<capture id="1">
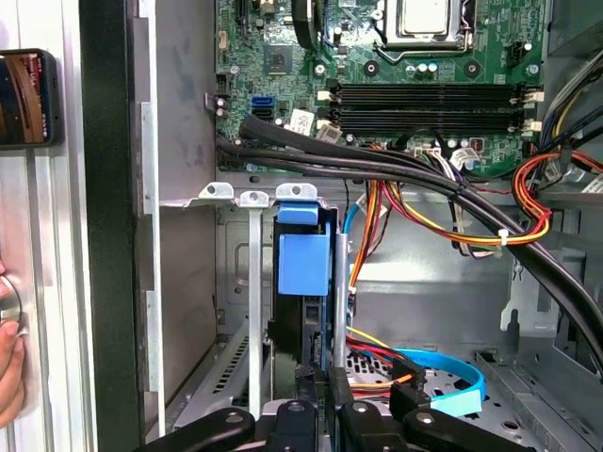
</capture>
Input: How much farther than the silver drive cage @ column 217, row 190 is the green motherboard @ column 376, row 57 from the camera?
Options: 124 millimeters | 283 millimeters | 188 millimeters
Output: 124 millimeters
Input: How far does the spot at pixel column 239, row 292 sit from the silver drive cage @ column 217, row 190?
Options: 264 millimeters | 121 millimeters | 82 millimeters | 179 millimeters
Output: 179 millimeters
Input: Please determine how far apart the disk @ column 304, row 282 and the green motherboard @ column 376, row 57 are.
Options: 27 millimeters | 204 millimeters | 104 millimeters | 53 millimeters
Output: 204 millimeters
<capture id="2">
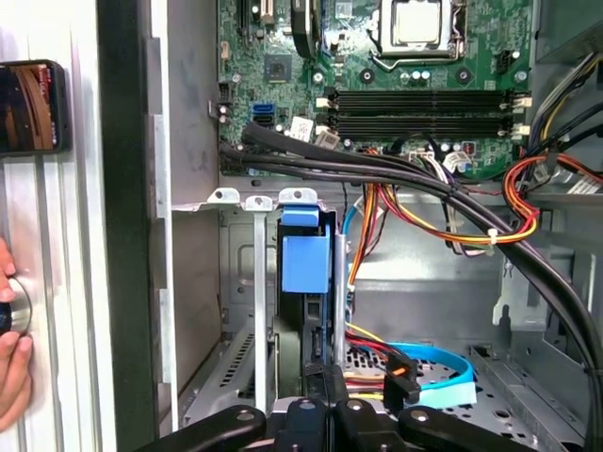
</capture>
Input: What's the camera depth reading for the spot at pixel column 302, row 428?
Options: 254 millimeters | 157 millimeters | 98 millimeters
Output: 98 millimeters
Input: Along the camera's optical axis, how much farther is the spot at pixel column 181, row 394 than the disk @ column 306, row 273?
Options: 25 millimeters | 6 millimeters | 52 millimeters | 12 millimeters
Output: 52 millimeters
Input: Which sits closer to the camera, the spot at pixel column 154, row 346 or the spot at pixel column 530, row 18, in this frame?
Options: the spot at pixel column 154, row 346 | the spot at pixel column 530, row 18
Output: the spot at pixel column 154, row 346
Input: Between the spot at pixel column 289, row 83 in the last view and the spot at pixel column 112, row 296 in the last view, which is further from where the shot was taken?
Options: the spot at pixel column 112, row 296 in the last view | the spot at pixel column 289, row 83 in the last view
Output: the spot at pixel column 289, row 83 in the last view
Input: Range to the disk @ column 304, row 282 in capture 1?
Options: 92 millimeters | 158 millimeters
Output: 158 millimeters
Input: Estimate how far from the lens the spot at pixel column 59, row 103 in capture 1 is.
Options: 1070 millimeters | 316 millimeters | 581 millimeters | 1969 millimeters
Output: 316 millimeters
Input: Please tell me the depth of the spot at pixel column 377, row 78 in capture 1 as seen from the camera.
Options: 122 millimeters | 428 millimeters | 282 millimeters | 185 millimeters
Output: 282 millimeters
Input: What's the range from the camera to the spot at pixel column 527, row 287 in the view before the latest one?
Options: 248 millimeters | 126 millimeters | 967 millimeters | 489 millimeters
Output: 248 millimeters
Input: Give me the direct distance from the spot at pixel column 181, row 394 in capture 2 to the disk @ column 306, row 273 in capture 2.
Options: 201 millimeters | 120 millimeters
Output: 120 millimeters
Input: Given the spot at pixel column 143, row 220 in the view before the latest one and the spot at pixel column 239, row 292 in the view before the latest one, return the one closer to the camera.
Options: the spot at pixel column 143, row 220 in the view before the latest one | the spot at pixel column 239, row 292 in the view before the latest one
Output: the spot at pixel column 143, row 220 in the view before the latest one
